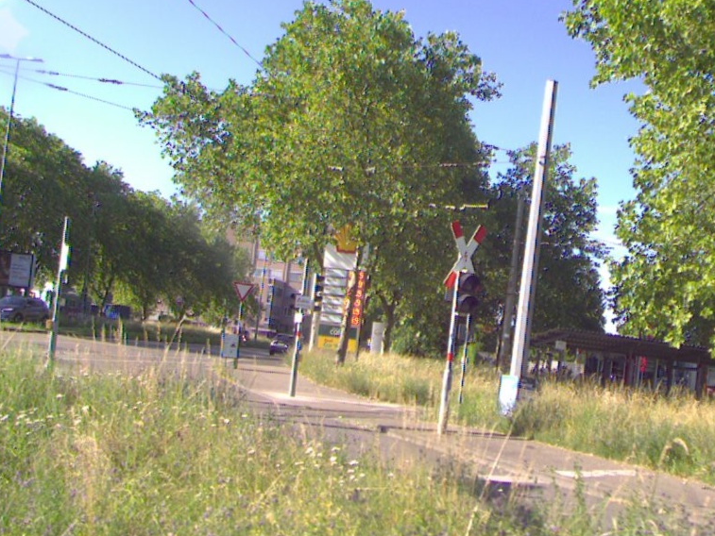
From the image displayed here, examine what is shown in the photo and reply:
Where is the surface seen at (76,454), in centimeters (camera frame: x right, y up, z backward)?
(-197, -128, -668)

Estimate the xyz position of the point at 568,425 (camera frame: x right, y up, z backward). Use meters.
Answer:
(3.99, -2.85, -17.17)

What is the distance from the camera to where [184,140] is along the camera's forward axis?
136 ft

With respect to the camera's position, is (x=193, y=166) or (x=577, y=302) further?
(x=577, y=302)

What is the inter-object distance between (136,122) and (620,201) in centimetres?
2852

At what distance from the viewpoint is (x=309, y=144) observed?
33.1 meters

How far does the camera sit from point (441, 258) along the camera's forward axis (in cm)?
3763

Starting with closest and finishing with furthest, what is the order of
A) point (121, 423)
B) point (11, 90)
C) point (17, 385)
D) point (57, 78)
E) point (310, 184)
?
point (121, 423), point (17, 385), point (57, 78), point (310, 184), point (11, 90)

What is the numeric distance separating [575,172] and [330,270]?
66.5 feet

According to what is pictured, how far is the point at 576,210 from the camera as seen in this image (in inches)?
2080

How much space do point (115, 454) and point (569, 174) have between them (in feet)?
170

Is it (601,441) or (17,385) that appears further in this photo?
(601,441)

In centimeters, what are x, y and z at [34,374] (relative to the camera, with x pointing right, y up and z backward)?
(-326, -105, -968)

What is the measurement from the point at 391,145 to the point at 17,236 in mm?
55912

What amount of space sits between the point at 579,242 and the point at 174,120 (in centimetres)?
3224

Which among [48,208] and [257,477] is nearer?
[257,477]

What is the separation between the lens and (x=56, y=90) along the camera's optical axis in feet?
62.4

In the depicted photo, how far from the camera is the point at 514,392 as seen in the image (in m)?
19.5

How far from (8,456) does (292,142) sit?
27448mm

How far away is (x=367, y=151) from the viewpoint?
109 ft

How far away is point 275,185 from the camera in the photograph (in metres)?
33.6

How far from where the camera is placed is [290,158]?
3513 cm

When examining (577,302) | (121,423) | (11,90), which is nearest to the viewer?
(121,423)
